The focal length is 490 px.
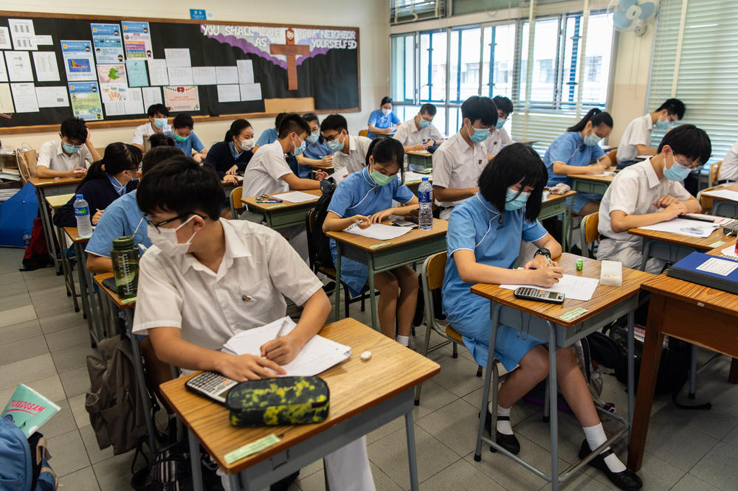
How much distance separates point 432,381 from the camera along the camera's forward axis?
102 inches

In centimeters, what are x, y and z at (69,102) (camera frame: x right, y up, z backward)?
(-364, 175, -592)

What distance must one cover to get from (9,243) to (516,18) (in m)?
6.60

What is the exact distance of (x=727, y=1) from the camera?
188 inches

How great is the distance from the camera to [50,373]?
2.76m

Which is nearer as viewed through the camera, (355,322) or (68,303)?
(355,322)

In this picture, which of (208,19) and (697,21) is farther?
(208,19)

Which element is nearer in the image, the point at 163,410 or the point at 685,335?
the point at 685,335

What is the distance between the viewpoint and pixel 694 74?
513 cm

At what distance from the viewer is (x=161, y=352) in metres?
1.33

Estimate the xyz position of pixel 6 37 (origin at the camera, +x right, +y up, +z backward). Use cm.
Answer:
(-405, 233, -543)

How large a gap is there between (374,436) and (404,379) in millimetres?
1093

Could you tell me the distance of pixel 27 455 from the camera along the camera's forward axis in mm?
1291

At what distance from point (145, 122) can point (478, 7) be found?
4872 millimetres

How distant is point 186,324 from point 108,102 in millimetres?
5834

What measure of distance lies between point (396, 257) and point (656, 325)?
1.21 metres

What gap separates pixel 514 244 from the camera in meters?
2.21

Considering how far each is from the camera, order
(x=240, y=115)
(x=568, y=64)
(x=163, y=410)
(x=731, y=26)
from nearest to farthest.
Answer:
(x=163, y=410)
(x=731, y=26)
(x=568, y=64)
(x=240, y=115)

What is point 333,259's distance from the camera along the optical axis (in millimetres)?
2898

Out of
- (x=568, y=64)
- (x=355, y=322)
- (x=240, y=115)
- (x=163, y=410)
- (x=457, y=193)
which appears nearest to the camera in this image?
(x=355, y=322)

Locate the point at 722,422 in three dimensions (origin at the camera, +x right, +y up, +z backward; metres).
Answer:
(1.62, -0.81, -2.23)

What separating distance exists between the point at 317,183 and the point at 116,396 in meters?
2.46

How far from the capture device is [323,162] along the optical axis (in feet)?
16.5
